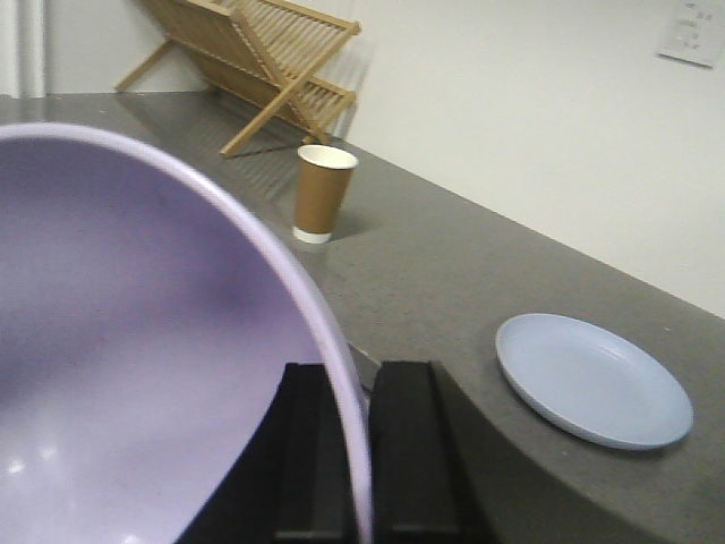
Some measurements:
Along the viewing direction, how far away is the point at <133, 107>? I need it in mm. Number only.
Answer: 1263
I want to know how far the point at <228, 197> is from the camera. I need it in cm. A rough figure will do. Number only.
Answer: 10
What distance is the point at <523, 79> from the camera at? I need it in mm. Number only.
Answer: 1066
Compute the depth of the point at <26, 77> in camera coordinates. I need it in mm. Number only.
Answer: 1169
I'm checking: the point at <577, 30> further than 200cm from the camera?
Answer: No
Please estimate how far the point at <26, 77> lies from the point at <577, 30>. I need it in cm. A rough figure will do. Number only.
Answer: 109
